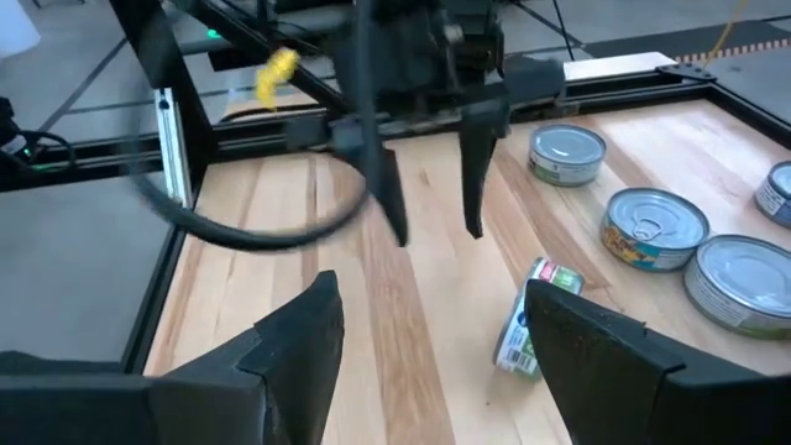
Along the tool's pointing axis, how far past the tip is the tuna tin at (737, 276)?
194 millimetres
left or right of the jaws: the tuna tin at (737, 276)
right
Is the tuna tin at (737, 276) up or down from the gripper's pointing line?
down
